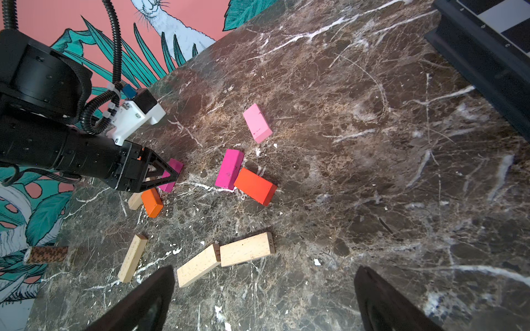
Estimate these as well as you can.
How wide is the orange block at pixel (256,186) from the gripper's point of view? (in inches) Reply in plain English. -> The orange block at pixel (256,186) is approximately 1.1 in in width.
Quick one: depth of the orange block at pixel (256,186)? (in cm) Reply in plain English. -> The z-distance from the camera to the orange block at pixel (256,186) is 26.1 cm.
